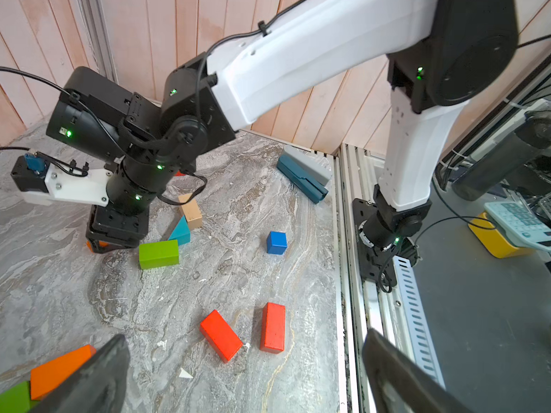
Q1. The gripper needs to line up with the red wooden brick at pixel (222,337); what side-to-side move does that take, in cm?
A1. 3.2 to the left

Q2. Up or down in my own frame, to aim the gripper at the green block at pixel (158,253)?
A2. down

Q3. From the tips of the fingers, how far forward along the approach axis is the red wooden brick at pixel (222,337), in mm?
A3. 152

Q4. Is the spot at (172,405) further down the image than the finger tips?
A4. yes

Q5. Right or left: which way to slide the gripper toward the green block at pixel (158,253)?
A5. left

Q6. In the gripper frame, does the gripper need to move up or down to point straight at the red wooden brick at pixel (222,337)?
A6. down

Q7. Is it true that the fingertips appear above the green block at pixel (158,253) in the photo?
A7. no

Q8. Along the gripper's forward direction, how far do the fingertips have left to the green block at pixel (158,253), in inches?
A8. 9.5

